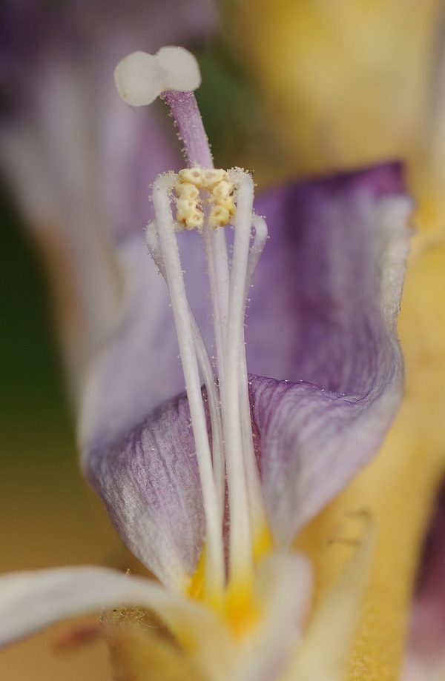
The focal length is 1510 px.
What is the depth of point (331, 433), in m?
0.04
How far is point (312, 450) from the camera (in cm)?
3.6
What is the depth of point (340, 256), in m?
0.05
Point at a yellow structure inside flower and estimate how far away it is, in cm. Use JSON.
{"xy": [214, 198], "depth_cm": 3.9}
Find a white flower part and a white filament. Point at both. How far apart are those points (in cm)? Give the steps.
White flower part: pixel (156, 75), depth ≈ 4.0 cm
White filament: pixel (191, 383), depth ≈ 3.7 cm
Gap in the image plane ≈ 0.8 cm
Depth gap = 4.0 - 3.7 = 0.3 cm
Total distance = sqrt(gap in the image plane^2 + depth gap^2) = sqrt(0.8^2 + 0.3^2) = 0.9 cm
